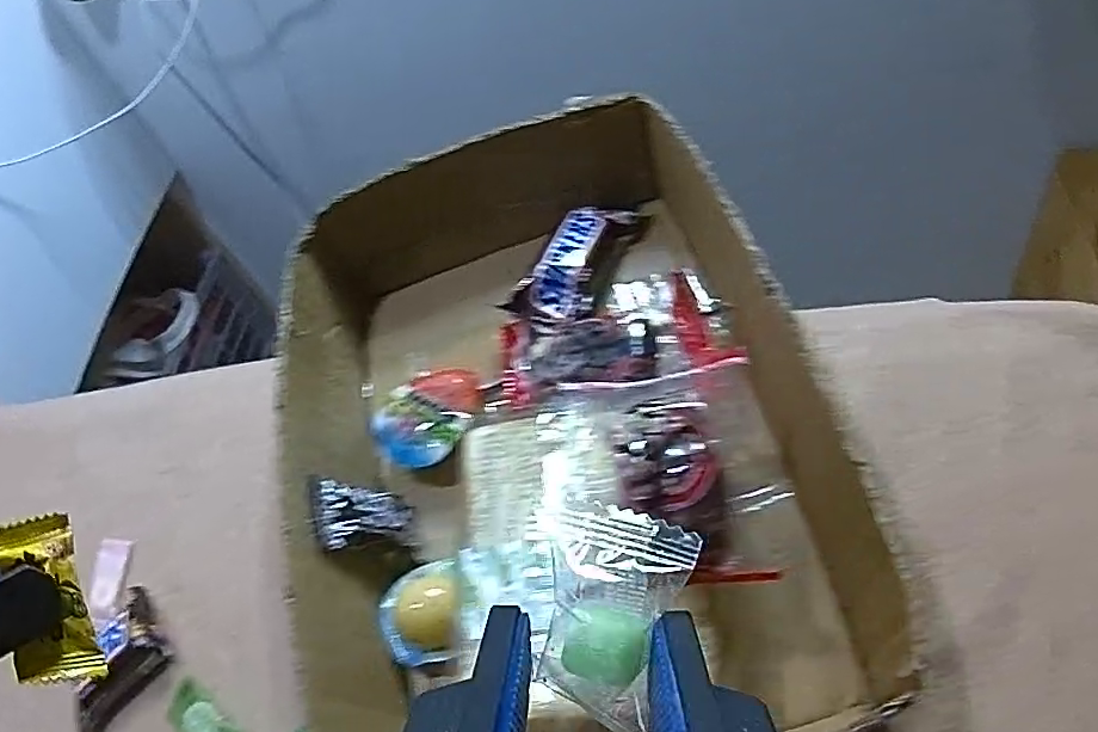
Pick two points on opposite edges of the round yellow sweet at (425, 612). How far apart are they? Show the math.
Real span: about 2.7 cm
Edges: (425, 573), (425, 652)
Span in the image = 652 - 573 = 79 px
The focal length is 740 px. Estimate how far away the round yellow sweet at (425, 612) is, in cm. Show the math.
Distance = focal length * real span / span in the image = 740 * 2.7 / 79 = 25.3 cm
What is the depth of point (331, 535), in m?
0.240
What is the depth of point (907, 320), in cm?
27.7
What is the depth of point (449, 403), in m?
0.282
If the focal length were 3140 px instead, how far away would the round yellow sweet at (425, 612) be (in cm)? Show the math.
Distance = focal length * real span / span in the image = 3140 * 2.7 / 79 = 107.3 cm
